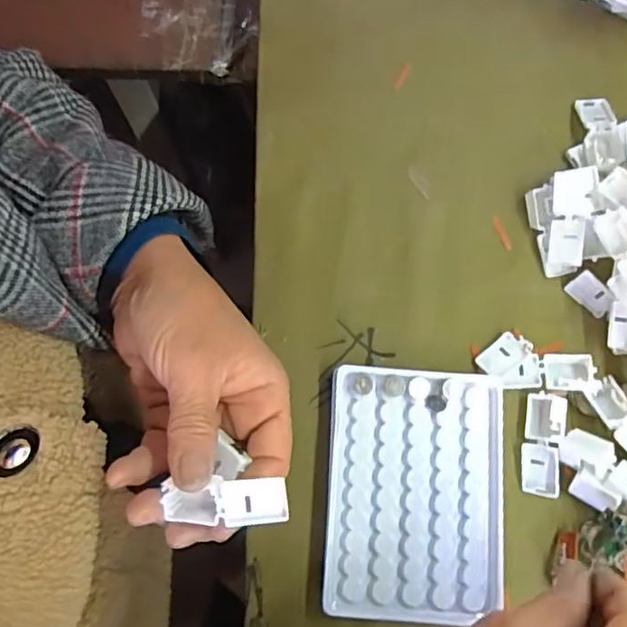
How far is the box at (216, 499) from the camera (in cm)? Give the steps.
Edge pixels: (159, 500), (288, 504)
Physical size ≈ 5.6 cm
Apparent size = √((288 − 159)² + (504 − 500)²) = 129 px
Focal length ≈ 600 px
Distance from the camera = focal length × physical size ÷ apparent size = 600 × 5.6 ÷ 129 = 26.0 cm
